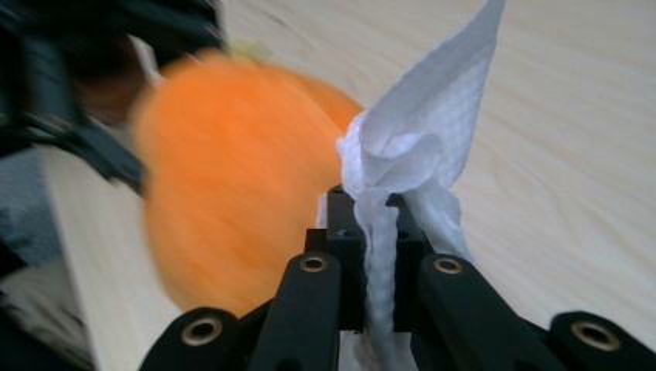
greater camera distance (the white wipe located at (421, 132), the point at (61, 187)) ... The point at (61, 187)
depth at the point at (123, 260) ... 210 millimeters
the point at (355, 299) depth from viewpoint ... 79 millimeters
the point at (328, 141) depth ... 112 millimeters
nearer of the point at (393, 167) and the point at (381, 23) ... The point at (393, 167)
